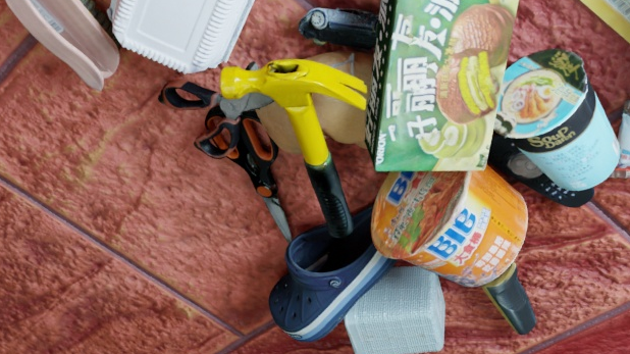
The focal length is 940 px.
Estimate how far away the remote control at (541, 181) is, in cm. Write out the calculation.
Edges: (490, 145), (587, 202)
Real size across the line of sight: about 12.3 cm
Apparent size = sqrt((587 - 490)^2 + (202 - 145)^2) = 113 px
Distance = focal length * real size / apparent size = 940 * 12.3 / 113 = 102.3 cm
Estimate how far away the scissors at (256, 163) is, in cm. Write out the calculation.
Edges: (198, 138), (293, 237)
Real size across the line of sight: about 16.2 cm
Apparent size = sqrt((293 - 198)^2 + (237 - 138)^2) = 137 px
Distance = focal length * real size / apparent size = 940 * 16.2 / 137 = 111.2 cm
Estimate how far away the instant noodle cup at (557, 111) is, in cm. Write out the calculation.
Edges: (560, 48), (560, 187)
Real size across the line of sight: about 14.0 cm
Apparent size = 187 - 48 = 139 px
Distance = focal length * real size / apparent size = 940 * 14.0 / 139 = 94.7 cm
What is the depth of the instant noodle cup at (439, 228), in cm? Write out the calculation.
Edges: (370, 228), (527, 228)
Real size across the line of sight: about 17.0 cm
Apparent size = 527 - 370 = 157 px
Distance = focal length * real size / apparent size = 940 * 17.0 / 157 = 101.8 cm
